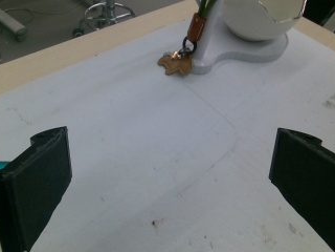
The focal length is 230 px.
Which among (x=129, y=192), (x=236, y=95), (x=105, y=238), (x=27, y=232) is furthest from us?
(x=236, y=95)

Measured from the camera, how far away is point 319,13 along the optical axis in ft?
5.849

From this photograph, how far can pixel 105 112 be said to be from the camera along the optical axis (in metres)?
0.289

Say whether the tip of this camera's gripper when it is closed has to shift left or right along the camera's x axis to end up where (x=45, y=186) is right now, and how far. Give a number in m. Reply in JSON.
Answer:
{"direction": "left", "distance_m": 0.040}

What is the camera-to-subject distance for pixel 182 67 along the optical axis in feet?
1.147

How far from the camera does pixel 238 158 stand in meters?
0.286

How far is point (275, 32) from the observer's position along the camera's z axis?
0.380 m

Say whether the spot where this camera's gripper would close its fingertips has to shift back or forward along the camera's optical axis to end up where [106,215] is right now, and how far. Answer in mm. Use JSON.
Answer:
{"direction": "forward", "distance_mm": 103}

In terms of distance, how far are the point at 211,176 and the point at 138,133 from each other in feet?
0.324

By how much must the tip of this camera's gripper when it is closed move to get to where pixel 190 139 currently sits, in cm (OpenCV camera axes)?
(2.7, 1.1, 17.5)

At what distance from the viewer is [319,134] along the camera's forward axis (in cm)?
33.6

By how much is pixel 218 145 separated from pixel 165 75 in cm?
13.6

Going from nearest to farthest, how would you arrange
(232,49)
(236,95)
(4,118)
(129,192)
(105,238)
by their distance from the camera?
(105,238), (129,192), (4,118), (236,95), (232,49)

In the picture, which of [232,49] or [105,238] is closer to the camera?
[105,238]

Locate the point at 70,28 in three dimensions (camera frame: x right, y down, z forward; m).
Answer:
(-0.620, -0.621, 1.391)

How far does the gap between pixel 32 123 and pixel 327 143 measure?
0.388 m

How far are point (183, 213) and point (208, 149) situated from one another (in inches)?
3.40

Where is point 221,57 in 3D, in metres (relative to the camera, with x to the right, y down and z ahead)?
(0.089, -0.115, 0.389)

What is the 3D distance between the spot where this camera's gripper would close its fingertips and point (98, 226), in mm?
147

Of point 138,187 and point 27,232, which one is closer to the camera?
point 27,232

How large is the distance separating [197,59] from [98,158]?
0.717 ft

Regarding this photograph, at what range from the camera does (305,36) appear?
1.633 ft

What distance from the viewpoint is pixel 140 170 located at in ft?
0.824

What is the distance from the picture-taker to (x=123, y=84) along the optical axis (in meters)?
0.323

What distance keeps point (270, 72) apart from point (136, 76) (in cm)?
23.2

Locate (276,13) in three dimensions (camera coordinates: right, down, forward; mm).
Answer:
(195, -200, 422)
